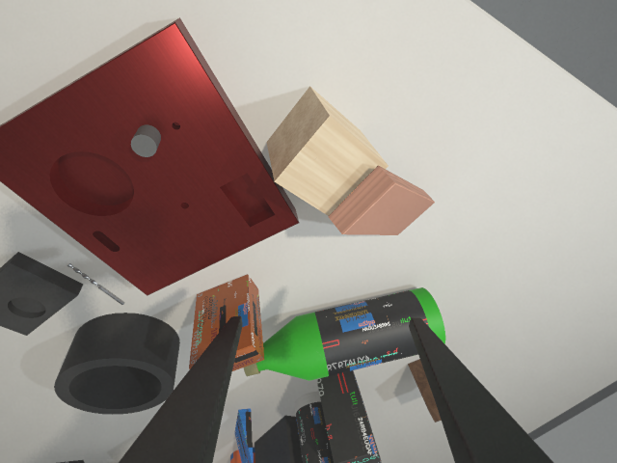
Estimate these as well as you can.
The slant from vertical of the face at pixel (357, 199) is 34°.
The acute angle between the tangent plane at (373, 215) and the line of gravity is 56°.
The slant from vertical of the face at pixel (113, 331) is 0°.
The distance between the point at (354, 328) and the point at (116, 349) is 21.3cm.
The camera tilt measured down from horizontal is 51°.
